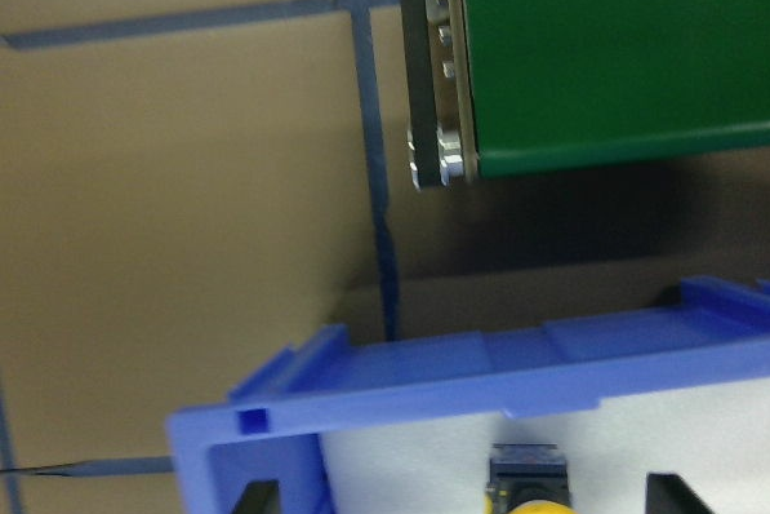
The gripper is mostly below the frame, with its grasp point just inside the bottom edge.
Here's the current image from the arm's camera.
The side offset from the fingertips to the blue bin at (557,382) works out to 0.031 m to the right.
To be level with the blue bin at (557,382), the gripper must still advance 0.023 m.
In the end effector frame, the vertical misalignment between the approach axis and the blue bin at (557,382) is 0.023 m up.
